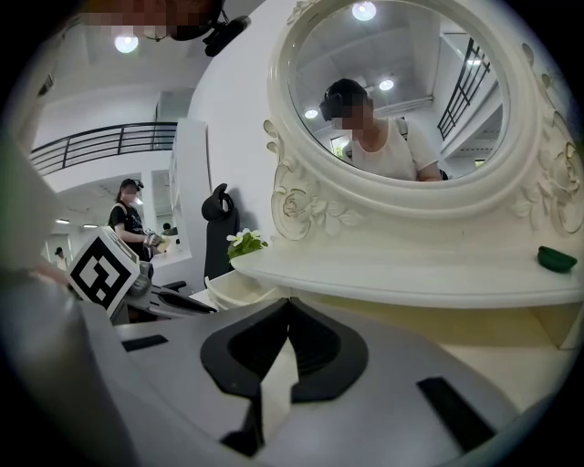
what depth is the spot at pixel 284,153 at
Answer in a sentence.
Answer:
The estimated depth of the spot at pixel 284,153 from the camera is 288 mm.
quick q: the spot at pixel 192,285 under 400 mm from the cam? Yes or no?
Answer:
no
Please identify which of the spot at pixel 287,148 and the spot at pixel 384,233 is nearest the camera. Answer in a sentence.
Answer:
In the comparison between the spot at pixel 287,148 and the spot at pixel 384,233, the closer to the camera is the spot at pixel 384,233.
